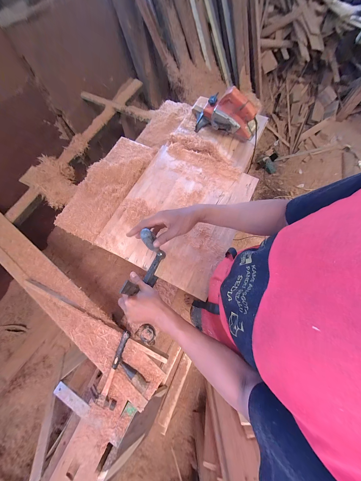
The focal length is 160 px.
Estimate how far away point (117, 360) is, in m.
0.577
